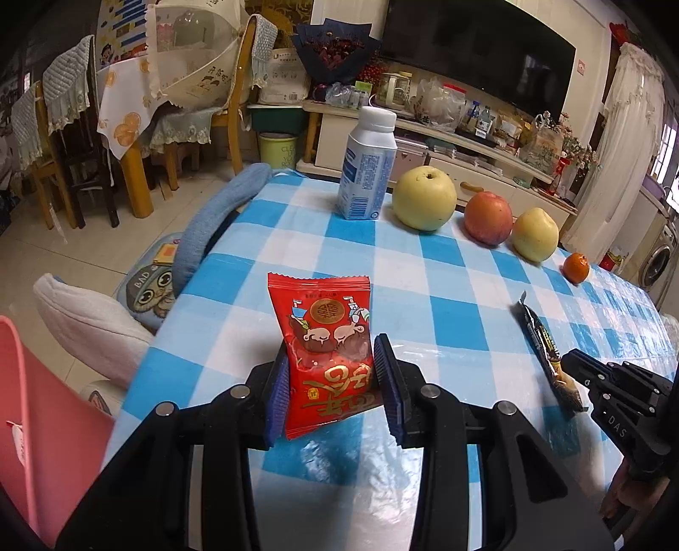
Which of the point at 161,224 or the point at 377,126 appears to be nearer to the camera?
the point at 377,126

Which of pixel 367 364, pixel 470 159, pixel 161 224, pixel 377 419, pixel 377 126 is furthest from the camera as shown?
pixel 470 159

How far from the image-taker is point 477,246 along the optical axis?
1.051ft

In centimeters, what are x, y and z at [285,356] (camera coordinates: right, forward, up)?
(-2.0, 10.0, -3.2)

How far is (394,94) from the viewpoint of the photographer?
3.376ft

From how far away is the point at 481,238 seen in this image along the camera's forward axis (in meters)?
0.32

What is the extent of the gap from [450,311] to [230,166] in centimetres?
161.9

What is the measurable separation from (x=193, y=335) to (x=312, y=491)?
13.7 cm

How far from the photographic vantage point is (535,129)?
0.97m

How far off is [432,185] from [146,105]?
3.718 feet

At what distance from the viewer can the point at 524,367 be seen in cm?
18.6

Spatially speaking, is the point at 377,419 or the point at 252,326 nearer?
the point at 377,419

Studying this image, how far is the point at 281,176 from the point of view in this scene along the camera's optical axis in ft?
1.26

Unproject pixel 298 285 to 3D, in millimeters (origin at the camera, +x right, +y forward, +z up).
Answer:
(-17, 120, -4)

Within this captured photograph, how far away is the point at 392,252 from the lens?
276 millimetres

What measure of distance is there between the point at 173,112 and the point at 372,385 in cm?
138.4

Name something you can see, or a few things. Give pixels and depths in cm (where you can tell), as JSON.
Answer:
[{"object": "yellow-green pear", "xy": [425, 197], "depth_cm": 28.1}, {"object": "red snack packet", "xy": [325, 339], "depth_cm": 10.8}, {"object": "red apple", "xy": [488, 218], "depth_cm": 29.5}, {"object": "table", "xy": [446, 271], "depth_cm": 26.8}, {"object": "small orange", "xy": [576, 268]}]

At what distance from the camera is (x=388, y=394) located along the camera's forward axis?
0.277 ft
